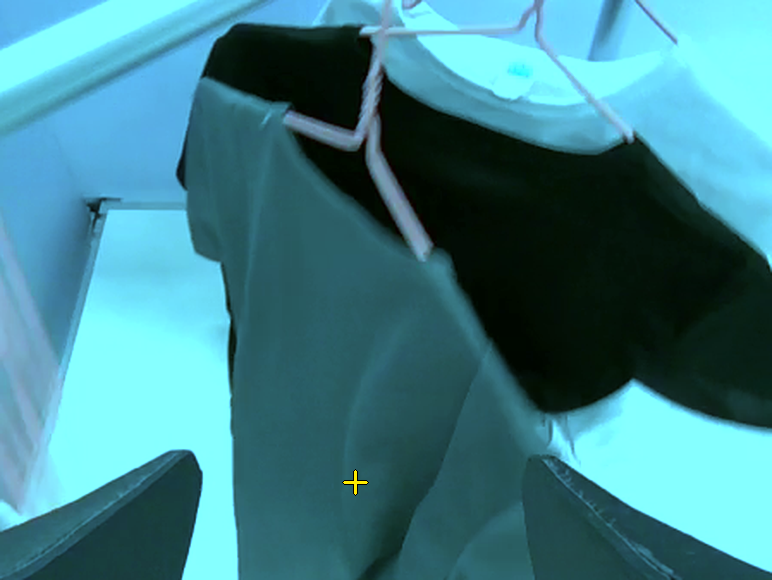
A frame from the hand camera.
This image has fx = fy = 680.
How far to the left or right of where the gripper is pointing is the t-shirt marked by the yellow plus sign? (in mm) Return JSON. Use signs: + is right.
{"right_mm": -13}
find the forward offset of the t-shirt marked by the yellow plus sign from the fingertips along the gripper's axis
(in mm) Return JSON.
{"value_mm": 154}
